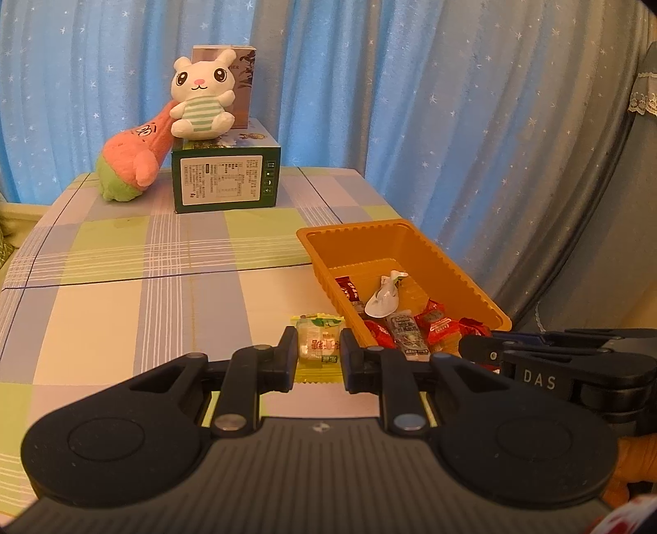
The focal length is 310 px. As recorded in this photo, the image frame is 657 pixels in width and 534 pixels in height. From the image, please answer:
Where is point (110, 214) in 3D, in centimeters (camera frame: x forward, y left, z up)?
(49.8, 41.3, 8.9)

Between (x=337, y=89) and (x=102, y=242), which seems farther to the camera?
(x=337, y=89)

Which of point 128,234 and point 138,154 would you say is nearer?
point 128,234

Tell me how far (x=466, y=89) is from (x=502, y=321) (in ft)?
2.390

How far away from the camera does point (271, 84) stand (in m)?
0.681

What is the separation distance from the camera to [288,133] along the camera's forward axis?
864mm

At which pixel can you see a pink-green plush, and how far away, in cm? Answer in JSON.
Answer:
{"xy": [132, 164], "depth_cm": 49.4}

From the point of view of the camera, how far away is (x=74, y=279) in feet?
1.180

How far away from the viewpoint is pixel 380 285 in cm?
48.0

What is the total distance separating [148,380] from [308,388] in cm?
27.2

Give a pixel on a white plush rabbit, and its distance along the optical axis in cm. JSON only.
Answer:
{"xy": [203, 103], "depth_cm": 47.1}

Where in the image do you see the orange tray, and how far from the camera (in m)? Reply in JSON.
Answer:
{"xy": [435, 257], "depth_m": 0.465}

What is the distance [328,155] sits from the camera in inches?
35.53

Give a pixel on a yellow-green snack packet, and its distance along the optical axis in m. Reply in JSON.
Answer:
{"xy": [318, 345], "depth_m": 0.140}

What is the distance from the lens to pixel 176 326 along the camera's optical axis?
34.9 centimetres

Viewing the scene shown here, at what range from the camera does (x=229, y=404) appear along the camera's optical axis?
66mm

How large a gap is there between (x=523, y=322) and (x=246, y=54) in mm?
1488

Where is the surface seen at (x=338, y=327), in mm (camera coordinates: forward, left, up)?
(153, -9, -35)

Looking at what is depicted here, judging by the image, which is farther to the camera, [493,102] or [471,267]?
[471,267]

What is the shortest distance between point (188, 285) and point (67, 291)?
0.653 feet

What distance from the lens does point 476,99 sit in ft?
2.538

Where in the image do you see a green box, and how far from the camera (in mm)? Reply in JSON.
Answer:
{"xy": [226, 179], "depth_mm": 536}
